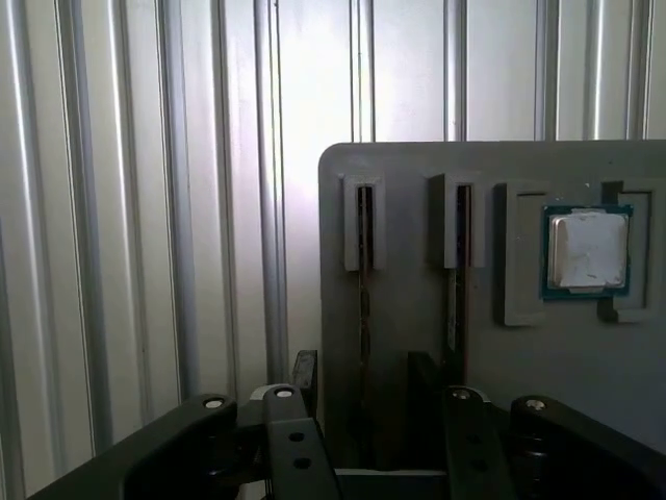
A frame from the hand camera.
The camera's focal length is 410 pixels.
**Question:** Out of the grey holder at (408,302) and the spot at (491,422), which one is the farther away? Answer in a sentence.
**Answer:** Of the two, the grey holder at (408,302) and the spot at (491,422), the farther is the grey holder at (408,302).

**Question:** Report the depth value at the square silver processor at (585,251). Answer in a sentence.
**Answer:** The distance from the camera to the square silver processor at (585,251) is 0.160 m.

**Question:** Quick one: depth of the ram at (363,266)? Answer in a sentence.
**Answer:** In camera coordinates, the ram at (363,266) has a depth of 0.153 m.

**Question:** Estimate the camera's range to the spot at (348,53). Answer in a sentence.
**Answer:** The range from the camera to the spot at (348,53) is 0.168 m.

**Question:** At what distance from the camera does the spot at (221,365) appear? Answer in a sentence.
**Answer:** Measured from the camera, the spot at (221,365) is 0.179 m away.

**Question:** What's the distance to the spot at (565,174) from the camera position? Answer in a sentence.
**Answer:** The camera's distance to the spot at (565,174) comes out to 0.166 m.

